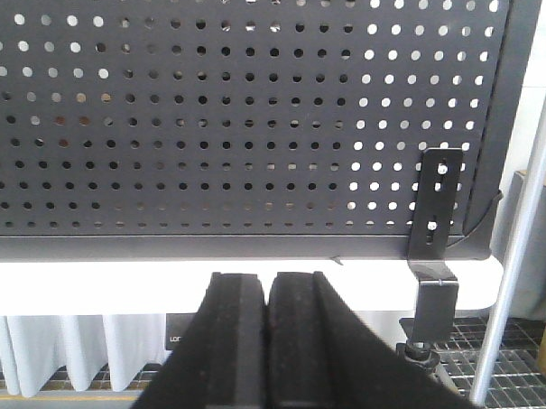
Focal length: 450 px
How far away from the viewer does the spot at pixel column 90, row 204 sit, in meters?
Roughly 0.331m
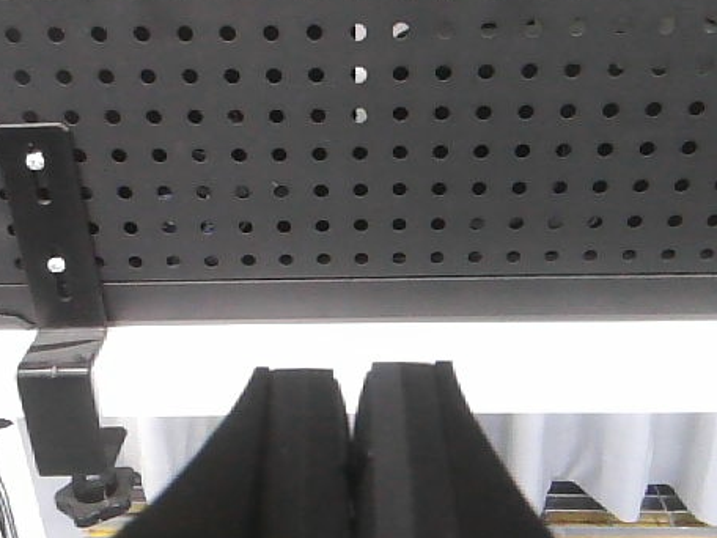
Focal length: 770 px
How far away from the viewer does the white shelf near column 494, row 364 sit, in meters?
Roughly 0.338m
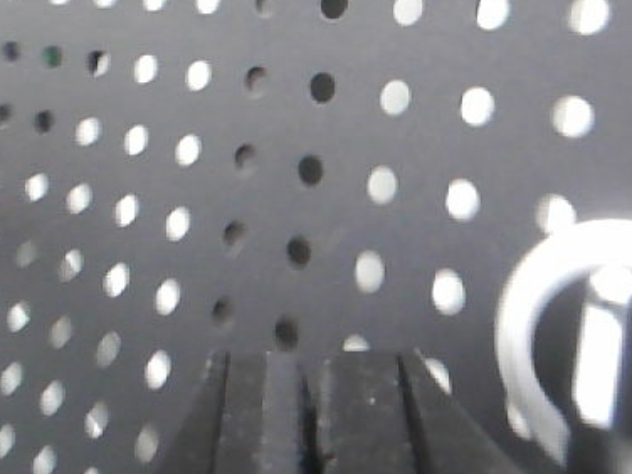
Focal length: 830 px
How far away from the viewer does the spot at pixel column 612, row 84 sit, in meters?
Roughly 0.134m
